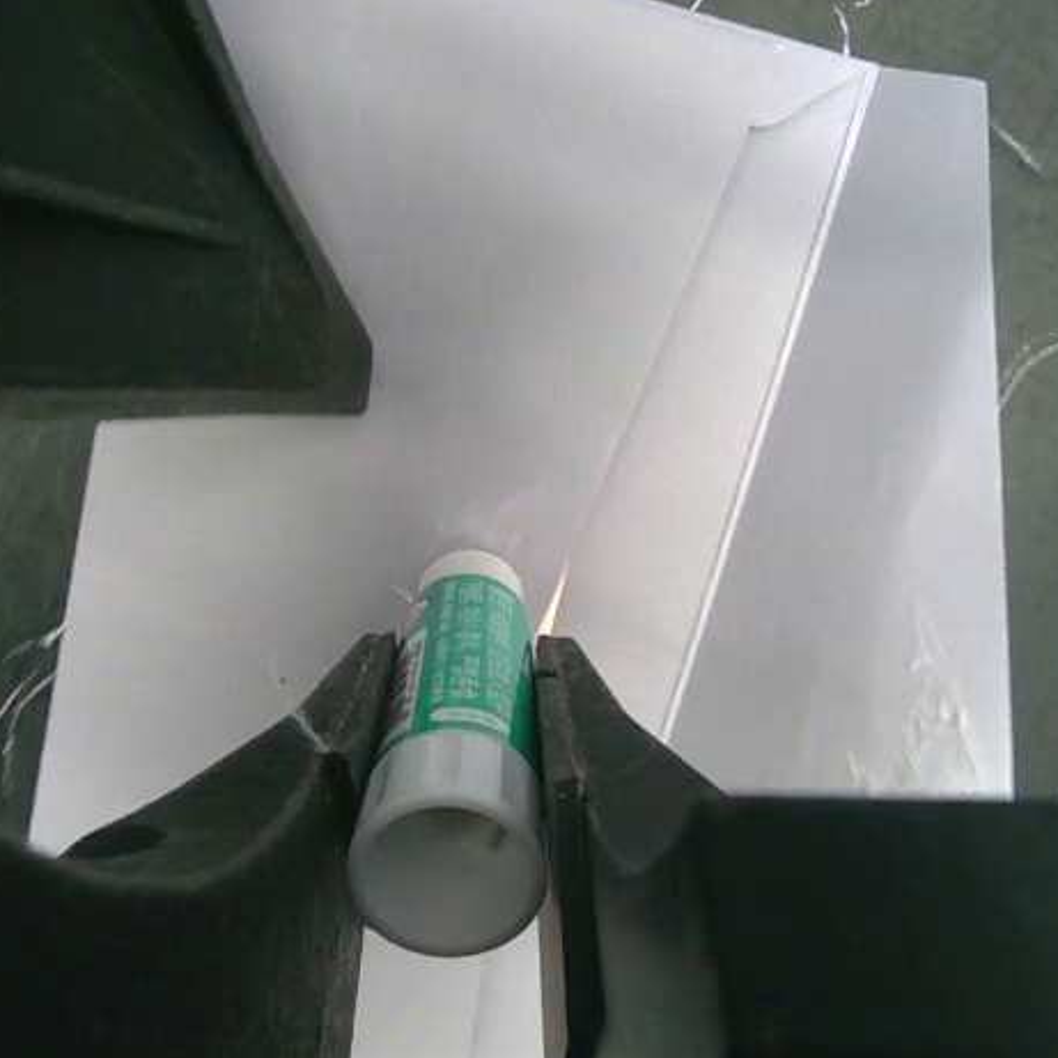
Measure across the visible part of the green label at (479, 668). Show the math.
Real size ≈ 1.8 cm
Edges: (397, 661), (531, 673)
Size in pixels = √((531 − 397)² + (673 − 661)²) = 135 px
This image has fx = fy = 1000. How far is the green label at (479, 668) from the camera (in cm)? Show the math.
Distance from the camera = focal length × real size ÷ size in pixels = 1000 × 1.8 ÷ 135 = 13.3 cm
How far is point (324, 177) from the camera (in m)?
0.160
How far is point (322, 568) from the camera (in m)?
0.174
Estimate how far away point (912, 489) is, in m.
0.172
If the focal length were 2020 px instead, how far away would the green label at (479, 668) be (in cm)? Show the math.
Distance from the camera = focal length × real size ÷ size in pixels = 2020 × 1.8 ÷ 135 = 26.9 cm
